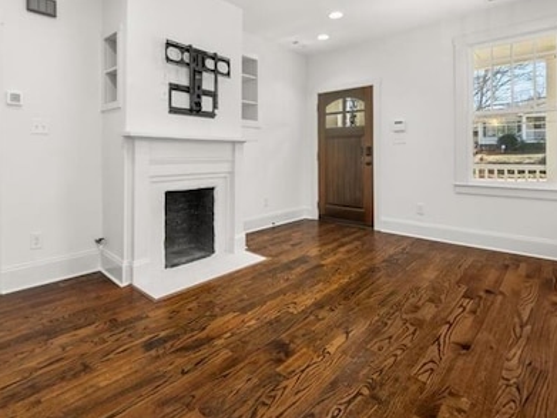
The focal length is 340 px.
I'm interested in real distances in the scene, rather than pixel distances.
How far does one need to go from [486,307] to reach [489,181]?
6.83 ft

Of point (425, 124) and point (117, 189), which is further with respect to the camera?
point (425, 124)

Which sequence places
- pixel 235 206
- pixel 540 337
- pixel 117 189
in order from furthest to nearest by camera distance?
pixel 235 206 → pixel 117 189 → pixel 540 337

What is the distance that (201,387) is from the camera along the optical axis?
1.62 m

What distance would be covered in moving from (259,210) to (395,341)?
3.05m

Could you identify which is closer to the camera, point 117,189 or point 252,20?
point 117,189

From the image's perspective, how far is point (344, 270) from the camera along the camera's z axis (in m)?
3.25

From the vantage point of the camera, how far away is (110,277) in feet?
9.51

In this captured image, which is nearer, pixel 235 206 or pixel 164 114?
pixel 164 114

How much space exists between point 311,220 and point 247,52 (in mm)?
2726

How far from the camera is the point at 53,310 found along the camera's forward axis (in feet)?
7.45

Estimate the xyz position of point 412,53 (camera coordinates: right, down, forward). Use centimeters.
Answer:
(170, -205, 442)

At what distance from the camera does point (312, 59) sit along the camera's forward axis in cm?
533

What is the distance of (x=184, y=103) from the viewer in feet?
9.97

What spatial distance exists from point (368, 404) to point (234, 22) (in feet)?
11.7

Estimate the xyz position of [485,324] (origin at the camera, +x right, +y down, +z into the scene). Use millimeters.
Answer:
(1253, 692, 2335)

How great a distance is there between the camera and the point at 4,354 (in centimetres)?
176

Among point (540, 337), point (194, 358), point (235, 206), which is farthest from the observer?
point (235, 206)

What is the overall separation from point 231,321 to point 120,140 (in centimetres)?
172

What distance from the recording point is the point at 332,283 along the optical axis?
9.66 ft

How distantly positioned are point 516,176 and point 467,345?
2.76 m

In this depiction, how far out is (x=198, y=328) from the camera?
2.13 meters

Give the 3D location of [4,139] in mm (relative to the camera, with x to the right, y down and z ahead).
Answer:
(-2138, -546, 2382)
